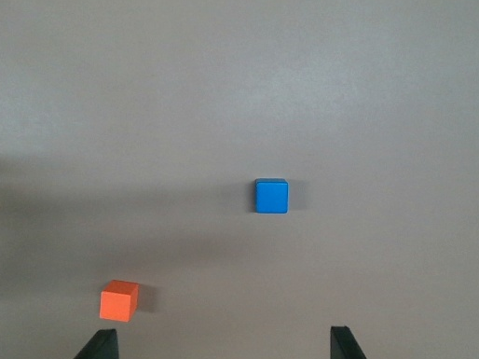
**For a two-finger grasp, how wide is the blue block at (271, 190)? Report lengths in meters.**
0.051 meters.

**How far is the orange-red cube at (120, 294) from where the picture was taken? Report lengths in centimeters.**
60.1 centimeters.

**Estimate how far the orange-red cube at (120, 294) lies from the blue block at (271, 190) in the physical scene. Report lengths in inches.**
12.0 inches.

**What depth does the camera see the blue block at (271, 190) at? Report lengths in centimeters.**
56.4 centimeters.

